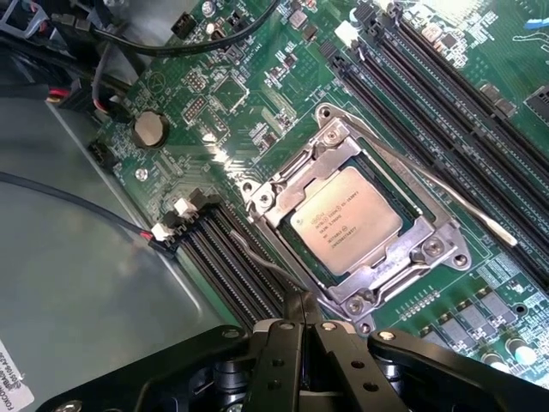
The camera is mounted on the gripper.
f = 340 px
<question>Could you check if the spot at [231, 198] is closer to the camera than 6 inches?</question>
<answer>No</answer>
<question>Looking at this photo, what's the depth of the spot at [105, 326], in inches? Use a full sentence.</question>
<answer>The distance between the camera and the spot at [105, 326] comes out to 5.5 inches.</answer>
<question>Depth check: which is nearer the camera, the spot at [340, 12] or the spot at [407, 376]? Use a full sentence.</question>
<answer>From the camera's viewpoint, the closer of the spot at [340, 12] and the spot at [407, 376] is the spot at [407, 376].</answer>
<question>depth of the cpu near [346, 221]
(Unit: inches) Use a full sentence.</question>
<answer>Along the camera's viewing axis, the cpu near [346, 221] is 6.3 inches out.</answer>
